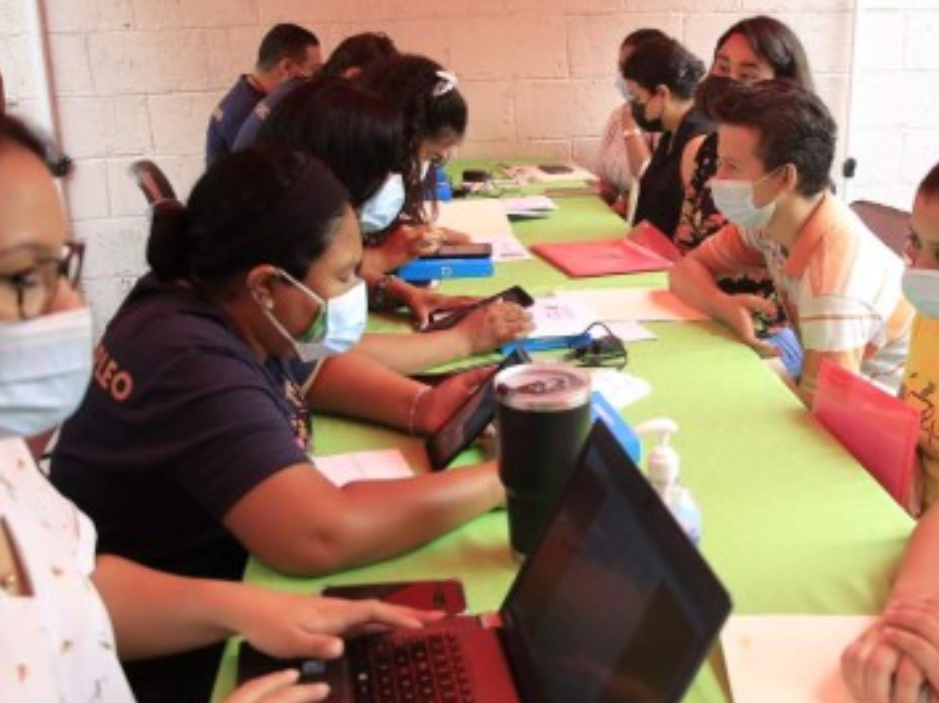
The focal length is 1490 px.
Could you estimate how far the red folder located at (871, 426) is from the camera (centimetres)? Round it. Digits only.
152
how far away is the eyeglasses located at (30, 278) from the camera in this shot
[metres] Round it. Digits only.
0.96
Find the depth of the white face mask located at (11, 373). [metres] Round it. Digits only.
0.96
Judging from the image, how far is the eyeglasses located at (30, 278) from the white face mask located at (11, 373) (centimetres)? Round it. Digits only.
6
